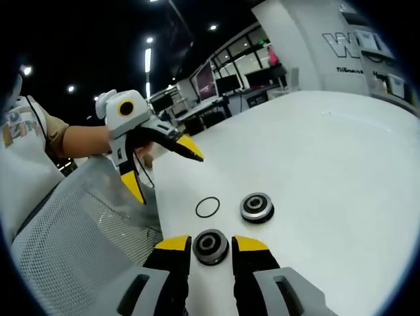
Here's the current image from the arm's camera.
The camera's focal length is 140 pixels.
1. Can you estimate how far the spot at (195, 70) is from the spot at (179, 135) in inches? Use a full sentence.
A string stretched from the spot at (179, 135) to the spot at (195, 70) would measure 193.2 inches.
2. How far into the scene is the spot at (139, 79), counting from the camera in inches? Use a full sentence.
The picture puts the spot at (139, 79) at a depth of 115.6 inches.
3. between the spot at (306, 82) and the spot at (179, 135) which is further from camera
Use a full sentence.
Of the two, the spot at (306, 82) and the spot at (179, 135), the farther is the spot at (306, 82).
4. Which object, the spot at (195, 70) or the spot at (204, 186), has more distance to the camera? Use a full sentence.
Comparing the spot at (195, 70) with the spot at (204, 186), the object at greater depth is the spot at (195, 70).
